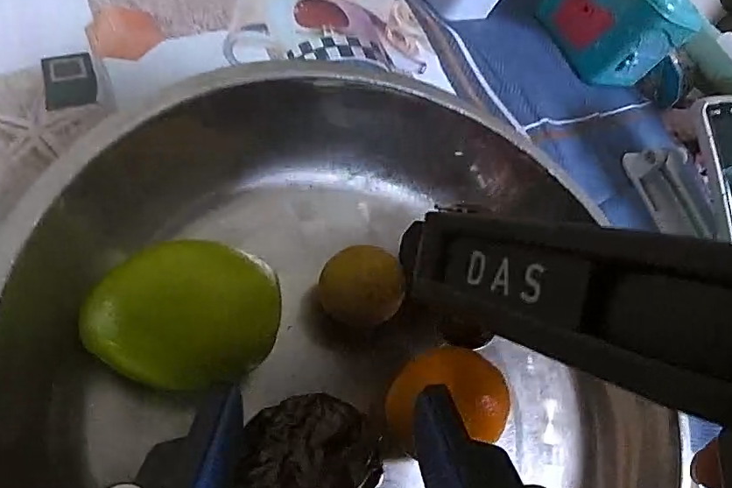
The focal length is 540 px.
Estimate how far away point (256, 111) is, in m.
0.17
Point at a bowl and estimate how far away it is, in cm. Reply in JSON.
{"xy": [301, 162], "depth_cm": 18.7}
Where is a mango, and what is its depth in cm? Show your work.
Pixel: (189, 312)
Opposite edges: (180, 240), (180, 390)
Span in the image = 390 − 240 = 150 px
Actual span ≈ 3.8 cm
Distance = focal length × actual span ÷ span in the image = 540 × 3.8 ÷ 150 = 13.7 cm
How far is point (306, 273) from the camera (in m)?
0.18
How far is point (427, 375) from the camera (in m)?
0.14
